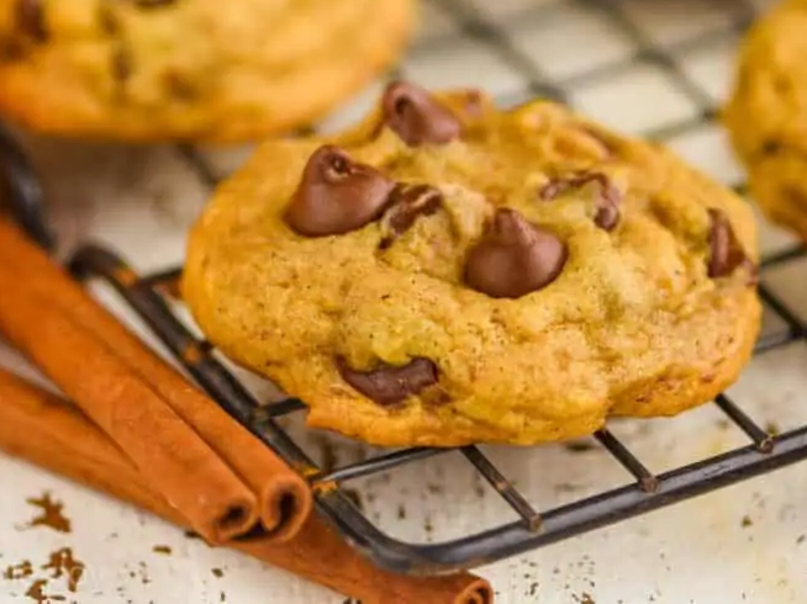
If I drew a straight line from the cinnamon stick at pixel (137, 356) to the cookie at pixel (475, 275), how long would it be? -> 4.2 cm or so.
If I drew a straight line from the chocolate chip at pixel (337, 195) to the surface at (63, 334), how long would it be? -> 3.8 cm or so.
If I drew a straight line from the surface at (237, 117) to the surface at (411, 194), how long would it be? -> 5.0 cm or so.
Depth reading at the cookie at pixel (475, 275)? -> Around 28.7 cm.
